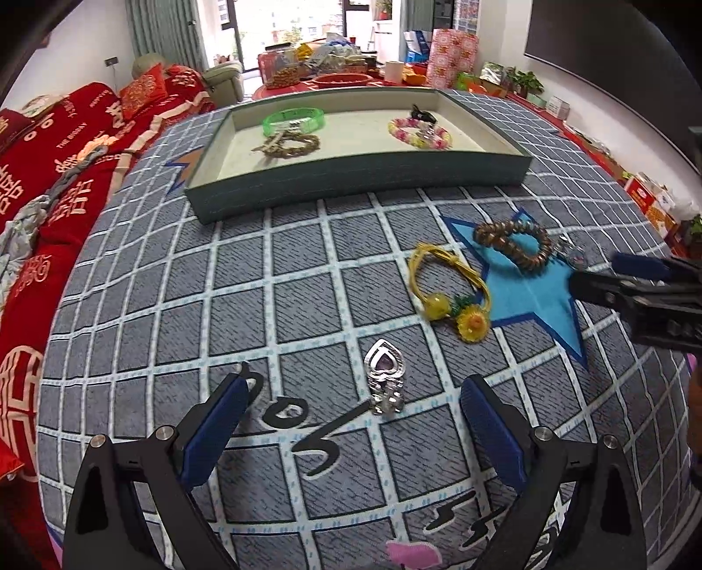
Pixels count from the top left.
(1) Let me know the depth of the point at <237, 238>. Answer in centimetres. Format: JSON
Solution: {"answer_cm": 17.2}
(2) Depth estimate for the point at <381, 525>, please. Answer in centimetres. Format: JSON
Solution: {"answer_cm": 8.4}
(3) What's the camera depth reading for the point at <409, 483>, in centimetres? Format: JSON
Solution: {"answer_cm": 9.4}
